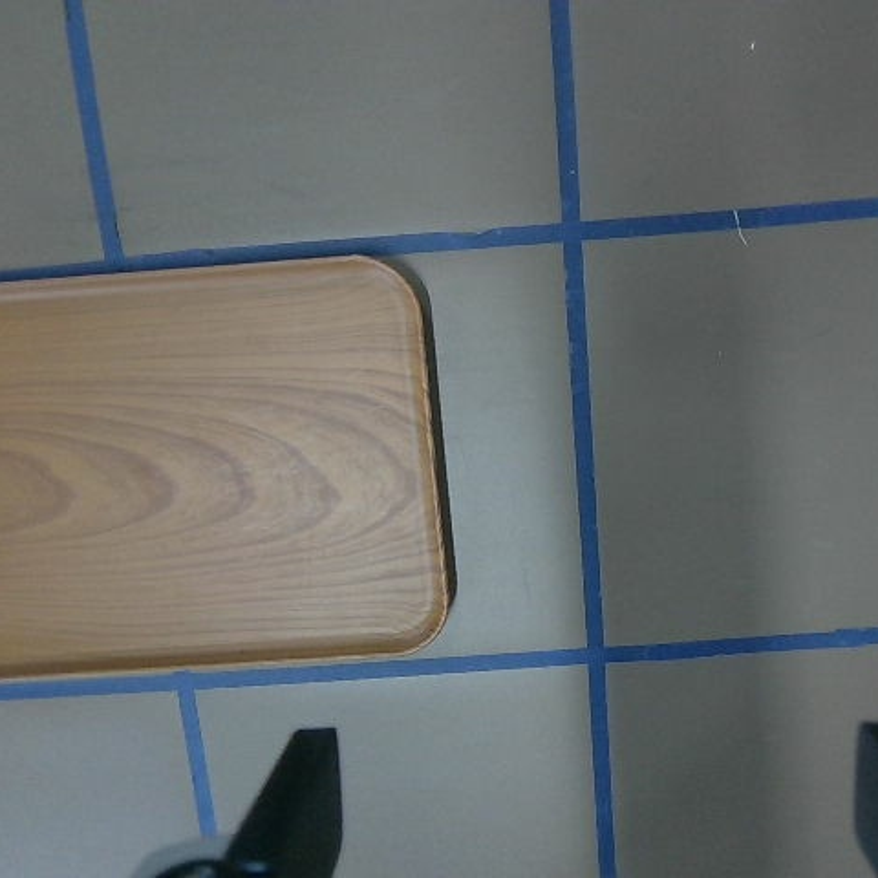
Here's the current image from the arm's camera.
### Measure how far the tray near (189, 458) is from the gripper's fingertips. No need to be exact. Reply in plain English.
Distance from the claw tips to the tray is estimated at 0.37 m.

